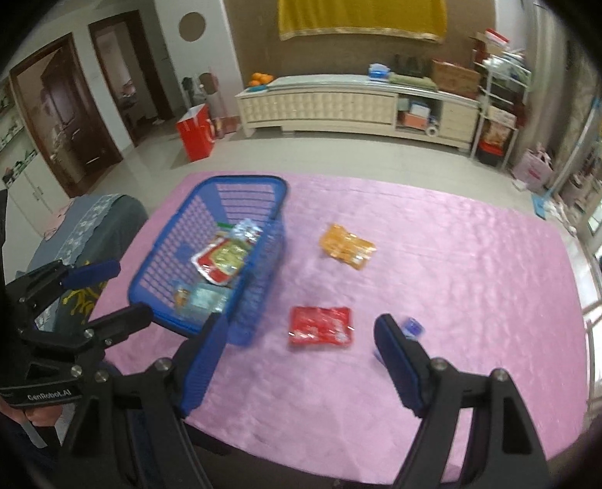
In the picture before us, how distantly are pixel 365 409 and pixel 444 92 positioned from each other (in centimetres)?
169.5

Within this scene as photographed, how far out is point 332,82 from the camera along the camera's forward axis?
1268 mm

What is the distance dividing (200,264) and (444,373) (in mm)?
373

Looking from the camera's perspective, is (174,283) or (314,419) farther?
(174,283)

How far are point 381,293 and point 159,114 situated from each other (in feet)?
13.20

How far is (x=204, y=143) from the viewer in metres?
1.59

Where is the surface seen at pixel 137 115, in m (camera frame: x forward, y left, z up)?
(2.997, 2.900, 2.348)

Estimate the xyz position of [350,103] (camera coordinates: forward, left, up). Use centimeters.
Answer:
(134.3, -32.9, 94.2)

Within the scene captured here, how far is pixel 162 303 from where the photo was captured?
12.75 inches

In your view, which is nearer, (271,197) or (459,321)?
(459,321)

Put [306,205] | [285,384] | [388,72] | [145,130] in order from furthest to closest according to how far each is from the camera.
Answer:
[145,130] > [388,72] > [306,205] > [285,384]

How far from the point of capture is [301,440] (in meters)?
0.22

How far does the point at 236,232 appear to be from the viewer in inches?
16.45

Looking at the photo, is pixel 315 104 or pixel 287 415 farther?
pixel 315 104

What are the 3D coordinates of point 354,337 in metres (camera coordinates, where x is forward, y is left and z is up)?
(0.306, -0.075, -0.130)

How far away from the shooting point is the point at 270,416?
0.809ft

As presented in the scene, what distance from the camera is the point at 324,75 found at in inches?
55.94

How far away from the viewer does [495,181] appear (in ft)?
3.69

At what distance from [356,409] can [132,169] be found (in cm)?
268.2

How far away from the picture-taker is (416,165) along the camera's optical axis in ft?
4.15

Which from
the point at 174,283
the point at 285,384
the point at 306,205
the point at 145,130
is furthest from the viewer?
the point at 145,130

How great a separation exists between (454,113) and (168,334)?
5.869 ft

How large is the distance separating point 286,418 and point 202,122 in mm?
1857
